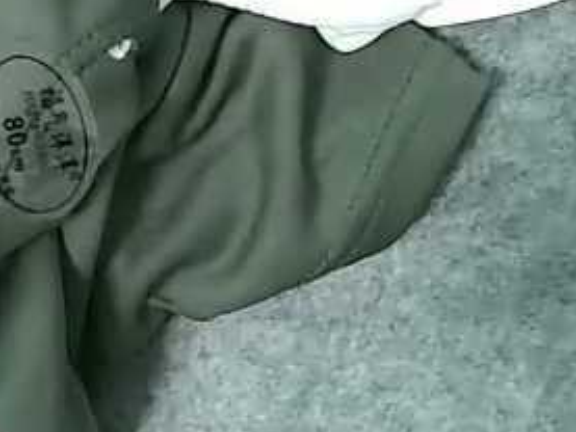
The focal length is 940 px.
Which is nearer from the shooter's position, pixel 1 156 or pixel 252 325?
pixel 1 156

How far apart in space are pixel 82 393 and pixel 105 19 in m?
0.084

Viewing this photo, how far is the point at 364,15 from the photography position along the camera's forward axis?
0.736ft

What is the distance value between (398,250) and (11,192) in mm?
96

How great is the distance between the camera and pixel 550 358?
231mm

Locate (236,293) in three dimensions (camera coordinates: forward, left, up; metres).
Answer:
(0.225, 0.013, -0.019)

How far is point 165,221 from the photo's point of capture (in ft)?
0.735

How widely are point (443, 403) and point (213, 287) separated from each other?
0.213 feet

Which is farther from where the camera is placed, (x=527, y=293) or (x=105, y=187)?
(x=527, y=293)

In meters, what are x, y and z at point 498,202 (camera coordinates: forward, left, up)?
(0.234, -0.051, 0.003)

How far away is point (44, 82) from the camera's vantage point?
18.7cm

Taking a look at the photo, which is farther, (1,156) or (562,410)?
(562,410)

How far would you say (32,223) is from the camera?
198 mm

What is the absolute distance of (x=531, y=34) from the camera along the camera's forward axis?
23.5cm

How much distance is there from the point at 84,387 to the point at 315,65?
0.098 metres

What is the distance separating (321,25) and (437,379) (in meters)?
0.090

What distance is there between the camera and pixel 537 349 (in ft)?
0.758

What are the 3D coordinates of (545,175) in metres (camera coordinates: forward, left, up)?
(0.233, -0.062, 0.009)

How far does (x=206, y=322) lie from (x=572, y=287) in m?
0.091

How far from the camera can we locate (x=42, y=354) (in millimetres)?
200

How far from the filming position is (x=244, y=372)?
23.9 centimetres
